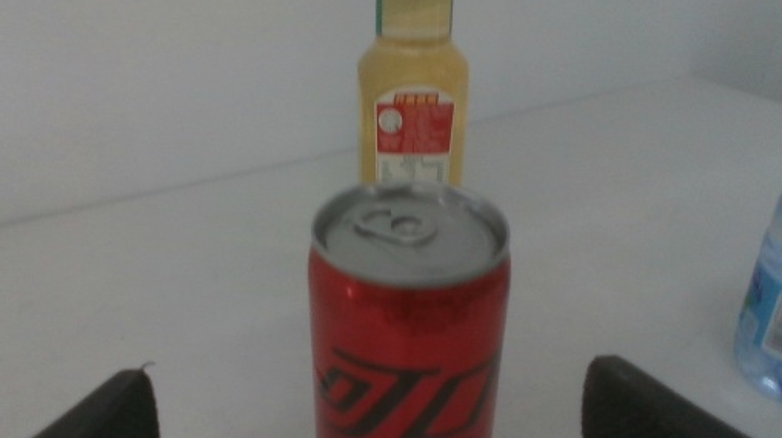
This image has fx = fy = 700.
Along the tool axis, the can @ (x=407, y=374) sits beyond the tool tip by 4.7 centimeters.
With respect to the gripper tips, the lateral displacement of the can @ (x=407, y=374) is 1.0 centimeters right.
